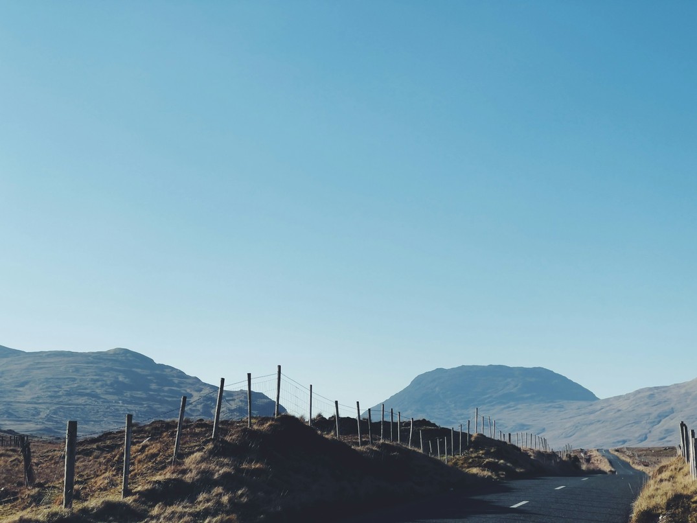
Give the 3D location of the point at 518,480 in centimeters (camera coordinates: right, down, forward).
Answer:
(1049, 1350, 4056)

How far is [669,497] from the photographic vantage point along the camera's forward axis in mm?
19141

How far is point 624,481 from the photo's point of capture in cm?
3659

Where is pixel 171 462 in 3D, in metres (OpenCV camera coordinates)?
(-6.45, 7.34, 24.05)

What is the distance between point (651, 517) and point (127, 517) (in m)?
14.1

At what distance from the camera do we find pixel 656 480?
2850 cm

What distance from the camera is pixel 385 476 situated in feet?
101

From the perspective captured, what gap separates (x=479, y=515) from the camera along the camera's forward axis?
19.5 m

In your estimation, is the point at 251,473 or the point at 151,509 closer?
the point at 151,509

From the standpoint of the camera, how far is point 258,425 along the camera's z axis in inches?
1215

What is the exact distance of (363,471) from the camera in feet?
97.2

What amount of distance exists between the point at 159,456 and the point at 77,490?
3.90 m

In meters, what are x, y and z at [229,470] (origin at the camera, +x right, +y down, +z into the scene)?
(-4.14, 7.27, 22.94)

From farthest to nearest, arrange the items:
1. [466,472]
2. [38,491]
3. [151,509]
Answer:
1. [466,472]
2. [38,491]
3. [151,509]

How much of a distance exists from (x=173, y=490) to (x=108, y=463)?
8.75m

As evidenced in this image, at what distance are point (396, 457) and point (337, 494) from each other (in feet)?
39.4

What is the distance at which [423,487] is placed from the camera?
31078 mm

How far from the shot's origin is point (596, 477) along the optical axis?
145 feet

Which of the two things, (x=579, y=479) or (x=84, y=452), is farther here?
(x=579, y=479)

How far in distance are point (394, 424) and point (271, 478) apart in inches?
1746

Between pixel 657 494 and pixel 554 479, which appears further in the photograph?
pixel 554 479

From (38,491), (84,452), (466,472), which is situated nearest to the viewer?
(38,491)

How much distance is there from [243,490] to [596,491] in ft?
53.0
